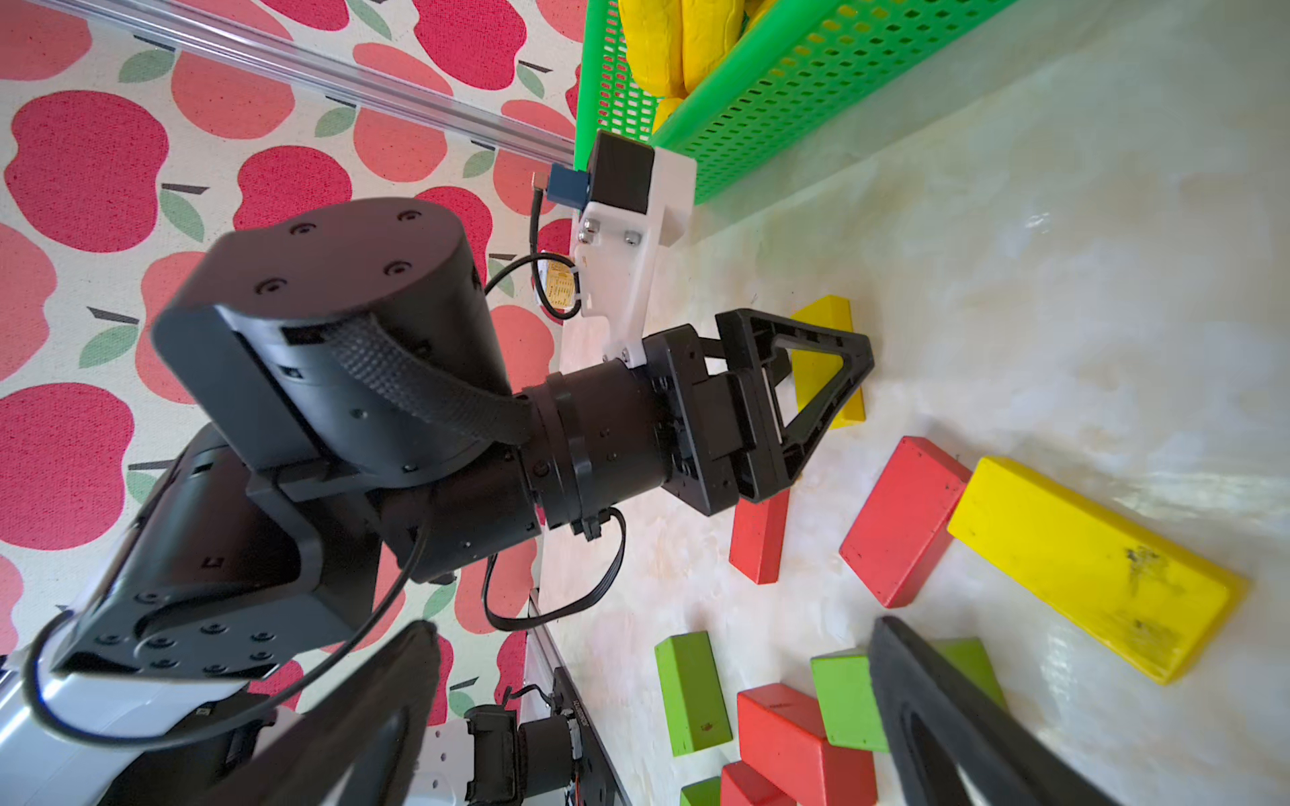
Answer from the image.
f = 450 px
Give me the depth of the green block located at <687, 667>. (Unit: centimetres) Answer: 29.8cm.
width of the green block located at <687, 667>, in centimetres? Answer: 3.8cm.
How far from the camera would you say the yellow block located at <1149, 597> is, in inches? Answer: 4.7in.
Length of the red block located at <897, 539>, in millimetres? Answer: 62mm.
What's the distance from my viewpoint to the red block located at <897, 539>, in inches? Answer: 7.2in.
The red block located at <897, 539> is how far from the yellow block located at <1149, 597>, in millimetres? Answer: 71mm.
